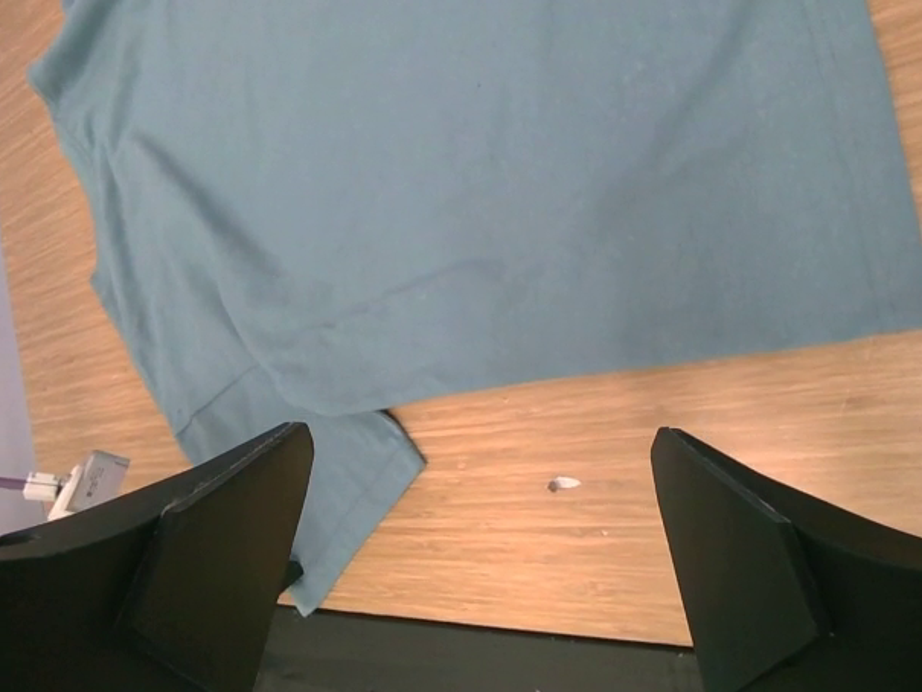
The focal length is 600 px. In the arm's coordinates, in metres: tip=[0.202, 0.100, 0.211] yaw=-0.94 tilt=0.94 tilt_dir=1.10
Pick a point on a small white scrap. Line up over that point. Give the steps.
Small white scrap: at (563, 483)
Where the gripper would land: (677, 377)
Gap right in the image ≈ -0.065 m
Gap up in the image ≈ -0.067 m
Image right, in the arm's axes = (cos(yaw), sin(yaw)) = (cos(-0.94), sin(-0.94)) = (0.590, -0.808)
Image up, in the arm's axes = (-sin(yaw), cos(yaw)) = (0.808, 0.590)
Move = gap right * image right + gap up * image up = -0.065 * (0.590, -0.808) + (-0.067) * (0.808, 0.590) = (-0.092, 0.013) m
New position = tip + move = (0.202, 0.100) + (-0.092, 0.013) = (0.110, 0.113) m
Distance to move = sqrt((-0.092)^2 + 0.013^2) = 0.093 m
Lined up before the move (within 0.02 m)? 0.093 >= 0.02, so no
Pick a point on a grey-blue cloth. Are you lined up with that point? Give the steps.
Grey-blue cloth: at (369, 206)
Where the gripper would land: (677, 377)
Gap right in the image ≈ -0.209 m
Gap up in the image ≈ 0.108 m
Image right, in the arm's axes = (cos(yaw), sin(yaw)) = (cos(-0.94), sin(-0.94)) = (0.590, -0.808)
Image up, in the arm's axes = (-sin(yaw), cos(yaw)) = (0.808, 0.590)
Move = gap right * image right + gap up * image up = -0.209 * (0.590, -0.808) + 0.108 * (0.808, 0.590) = (-0.036, 0.233) m
New position = tip + move = (0.202, 0.100) + (-0.036, 0.233) = (0.166, 0.333) m
Distance to move = sqrt((-0.036)^2 + 0.233^2) = 0.236 m
Lined up (within 0.02 m)? 0.236 >= 0.02, so no
